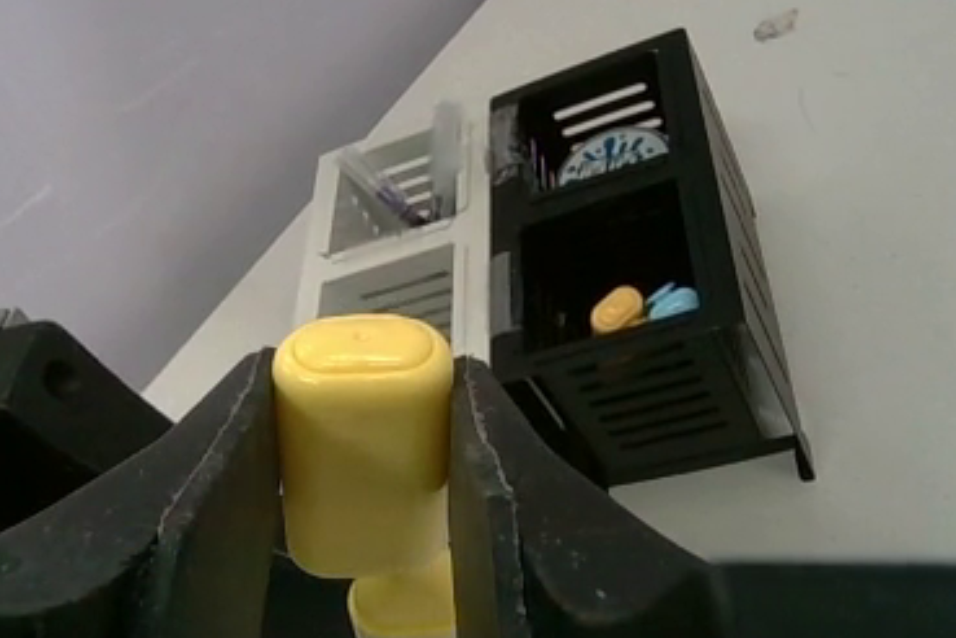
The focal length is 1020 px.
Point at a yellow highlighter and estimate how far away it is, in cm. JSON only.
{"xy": [366, 379], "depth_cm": 12.7}
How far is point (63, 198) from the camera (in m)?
0.719
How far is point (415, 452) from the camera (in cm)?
13.4
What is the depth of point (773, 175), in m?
0.593
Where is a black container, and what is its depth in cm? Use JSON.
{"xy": [687, 392], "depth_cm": 43.9}
